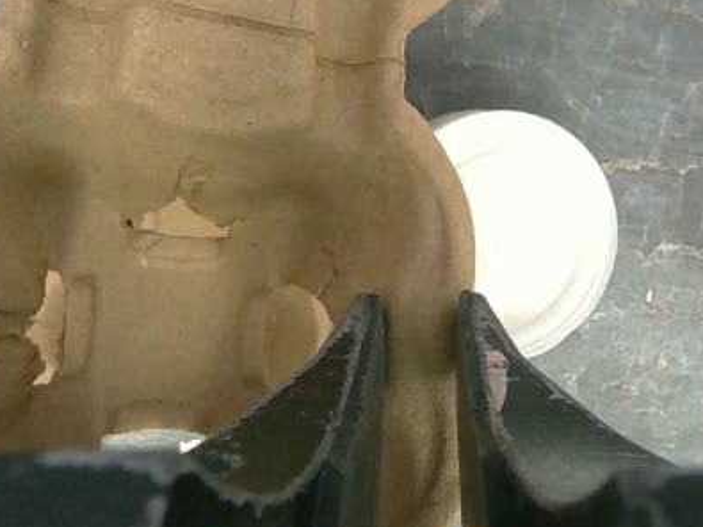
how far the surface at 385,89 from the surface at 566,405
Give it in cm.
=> 7.0 cm.
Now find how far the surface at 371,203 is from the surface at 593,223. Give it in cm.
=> 16.5 cm.
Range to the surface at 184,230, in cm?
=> 15.6 cm.
